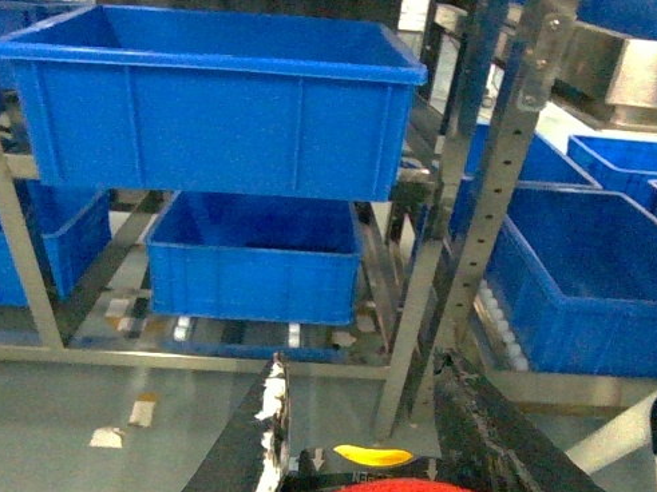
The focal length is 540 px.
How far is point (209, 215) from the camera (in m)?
1.277
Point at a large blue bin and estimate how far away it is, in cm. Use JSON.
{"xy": [196, 100], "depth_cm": 57.9}
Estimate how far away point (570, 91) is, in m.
0.704
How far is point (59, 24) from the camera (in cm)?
68.6
